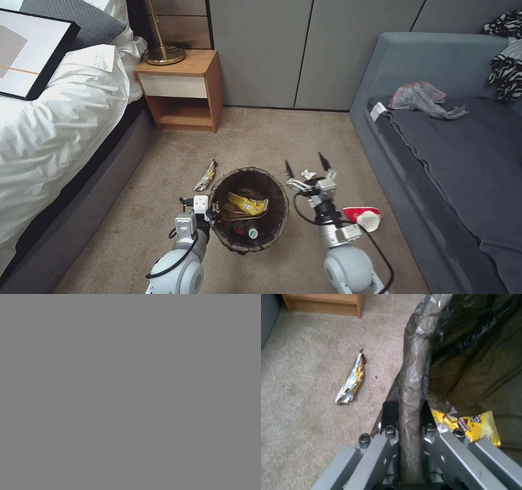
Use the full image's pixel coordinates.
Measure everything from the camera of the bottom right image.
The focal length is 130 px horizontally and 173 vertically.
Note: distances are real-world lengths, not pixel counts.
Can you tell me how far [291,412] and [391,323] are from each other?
0.556 m

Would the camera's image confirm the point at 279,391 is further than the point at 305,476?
Yes

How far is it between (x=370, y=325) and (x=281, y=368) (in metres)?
0.420

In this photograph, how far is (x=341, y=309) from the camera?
0.735m

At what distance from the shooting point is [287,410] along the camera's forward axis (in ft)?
1.402

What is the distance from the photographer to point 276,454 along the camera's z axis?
1.182ft

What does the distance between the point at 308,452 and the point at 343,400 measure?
0.153 metres

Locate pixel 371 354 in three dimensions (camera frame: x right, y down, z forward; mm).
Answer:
(-90, -129, 601)

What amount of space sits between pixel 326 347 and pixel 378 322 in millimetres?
291

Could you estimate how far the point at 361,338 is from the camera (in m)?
0.655

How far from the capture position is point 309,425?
408 millimetres

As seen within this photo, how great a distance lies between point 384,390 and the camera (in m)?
0.500

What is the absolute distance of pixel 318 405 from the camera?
0.449 m

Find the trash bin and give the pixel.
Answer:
(413,362)

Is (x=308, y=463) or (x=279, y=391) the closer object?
(x=308, y=463)

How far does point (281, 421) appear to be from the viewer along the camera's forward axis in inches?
16.00

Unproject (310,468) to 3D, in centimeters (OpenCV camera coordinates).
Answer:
(-21.4, 14.7, 35.1)

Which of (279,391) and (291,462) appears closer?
(291,462)
